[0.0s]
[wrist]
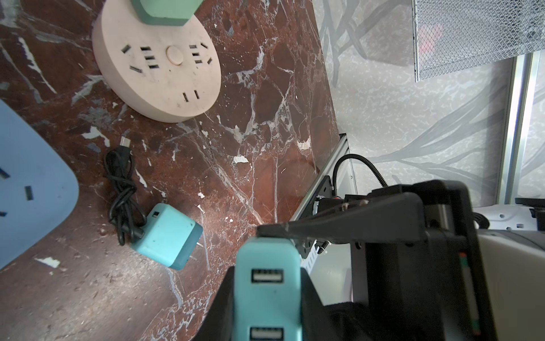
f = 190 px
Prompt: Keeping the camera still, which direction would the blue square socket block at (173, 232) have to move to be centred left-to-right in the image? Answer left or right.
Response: Right.

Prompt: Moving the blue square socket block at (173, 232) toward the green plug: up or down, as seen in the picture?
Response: Up.

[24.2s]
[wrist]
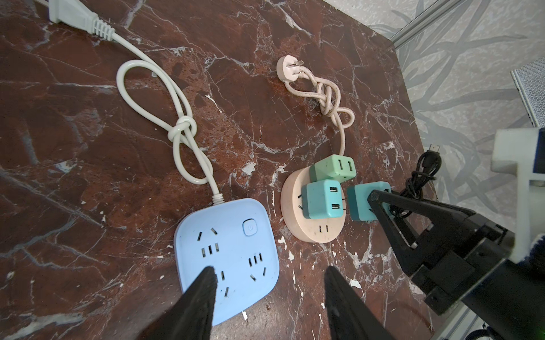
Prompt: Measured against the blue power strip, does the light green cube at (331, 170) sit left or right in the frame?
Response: Right.

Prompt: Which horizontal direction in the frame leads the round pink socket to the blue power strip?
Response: Left.

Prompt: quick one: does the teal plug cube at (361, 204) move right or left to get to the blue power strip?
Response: Left.

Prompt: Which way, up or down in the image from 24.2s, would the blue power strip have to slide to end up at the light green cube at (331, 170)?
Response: Up.

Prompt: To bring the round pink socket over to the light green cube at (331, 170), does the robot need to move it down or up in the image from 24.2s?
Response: Up.

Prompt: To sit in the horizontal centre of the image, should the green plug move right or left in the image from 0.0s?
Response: Right.

